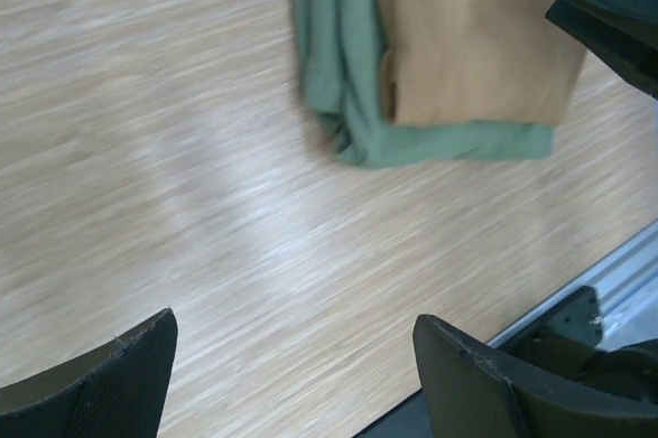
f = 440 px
Input: Advance the TCP 40 cm along its approach direction: would it remain short of the green cloth at (x=339, y=31)? Format: JSON
Output: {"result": false}
Input: How far apart sideways are the gripper tips and the green cloth at (x=339, y=31), and in what direction, in cm? Format: JSON Count right as positive.
Output: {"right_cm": 2.3}
